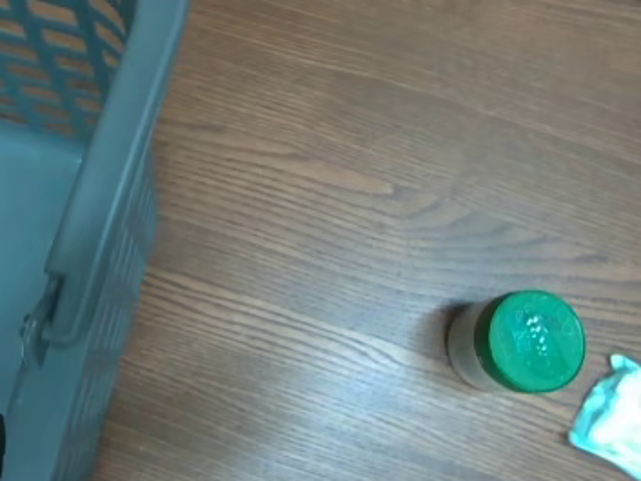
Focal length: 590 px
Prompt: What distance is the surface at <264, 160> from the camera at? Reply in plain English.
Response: Somewhere near 47.3 centimeters.

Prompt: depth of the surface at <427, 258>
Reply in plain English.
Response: Depth: 47.1 centimeters.

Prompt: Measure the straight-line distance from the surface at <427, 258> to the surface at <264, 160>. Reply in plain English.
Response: About 15.2 centimeters.

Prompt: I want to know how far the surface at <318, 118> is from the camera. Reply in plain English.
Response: 48.6 centimeters from the camera.

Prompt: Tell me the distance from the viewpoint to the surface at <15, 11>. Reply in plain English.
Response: The surface at <15, 11> sits about 27.4 centimeters away.

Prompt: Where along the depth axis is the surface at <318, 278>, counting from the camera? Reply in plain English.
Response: Somewhere near 45.8 centimeters.

